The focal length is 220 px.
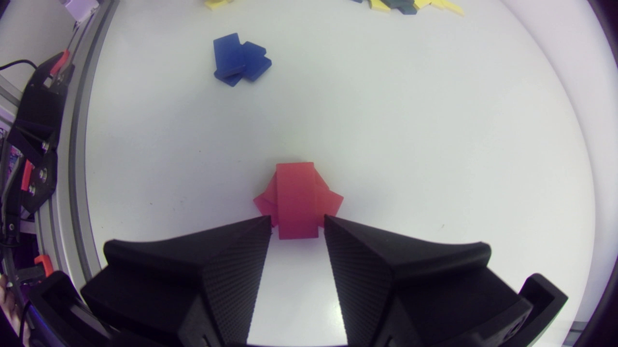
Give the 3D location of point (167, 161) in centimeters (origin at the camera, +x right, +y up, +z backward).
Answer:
(-9.6, 0.1, -14.0)

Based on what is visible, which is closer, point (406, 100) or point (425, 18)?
point (406, 100)

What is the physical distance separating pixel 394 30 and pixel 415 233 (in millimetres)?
188

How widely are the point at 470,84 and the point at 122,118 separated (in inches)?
13.21

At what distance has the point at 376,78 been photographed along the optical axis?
0.522 ft

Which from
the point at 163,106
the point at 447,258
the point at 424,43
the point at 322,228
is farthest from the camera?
the point at 424,43

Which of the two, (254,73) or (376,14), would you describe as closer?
(254,73)

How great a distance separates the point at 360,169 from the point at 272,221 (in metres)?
0.064

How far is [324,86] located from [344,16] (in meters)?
0.096

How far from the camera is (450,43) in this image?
17.9cm

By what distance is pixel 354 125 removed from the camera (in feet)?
0.484

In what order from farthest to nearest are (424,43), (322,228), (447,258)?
(424,43), (322,228), (447,258)

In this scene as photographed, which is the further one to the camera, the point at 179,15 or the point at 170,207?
the point at 179,15

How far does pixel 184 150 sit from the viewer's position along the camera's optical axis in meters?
0.142

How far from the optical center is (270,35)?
172 mm

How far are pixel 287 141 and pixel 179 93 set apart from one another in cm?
10.1

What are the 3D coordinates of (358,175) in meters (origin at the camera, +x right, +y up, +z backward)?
(0.037, -0.008, -0.139)

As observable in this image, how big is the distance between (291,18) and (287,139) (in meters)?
0.127

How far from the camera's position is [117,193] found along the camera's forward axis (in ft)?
0.436

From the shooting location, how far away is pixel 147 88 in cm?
15.9

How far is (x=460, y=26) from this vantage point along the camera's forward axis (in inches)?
7.56

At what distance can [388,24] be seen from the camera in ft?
0.591

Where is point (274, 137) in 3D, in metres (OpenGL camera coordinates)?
(-0.017, 0.017, -0.145)
